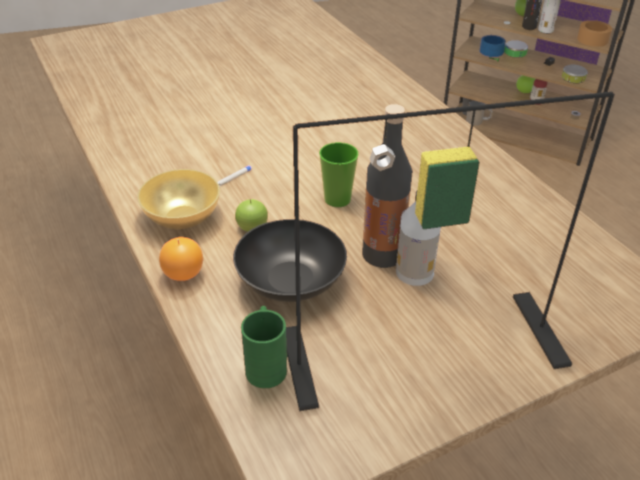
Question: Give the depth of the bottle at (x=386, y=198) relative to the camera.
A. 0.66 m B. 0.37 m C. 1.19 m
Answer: C.

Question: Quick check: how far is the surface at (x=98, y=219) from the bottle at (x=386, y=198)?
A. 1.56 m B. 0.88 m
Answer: A.

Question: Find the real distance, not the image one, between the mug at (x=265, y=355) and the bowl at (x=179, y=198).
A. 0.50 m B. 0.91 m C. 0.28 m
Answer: A.

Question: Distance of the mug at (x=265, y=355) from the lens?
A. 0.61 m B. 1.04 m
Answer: B.

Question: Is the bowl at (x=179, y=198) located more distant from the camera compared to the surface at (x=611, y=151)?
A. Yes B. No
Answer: B.

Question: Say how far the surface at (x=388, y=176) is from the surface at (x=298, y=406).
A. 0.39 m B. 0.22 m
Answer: A.

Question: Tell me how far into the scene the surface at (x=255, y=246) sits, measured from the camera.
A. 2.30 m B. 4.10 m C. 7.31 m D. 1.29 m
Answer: D.

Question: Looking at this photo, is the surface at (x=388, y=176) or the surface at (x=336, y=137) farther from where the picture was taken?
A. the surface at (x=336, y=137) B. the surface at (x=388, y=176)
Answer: A.

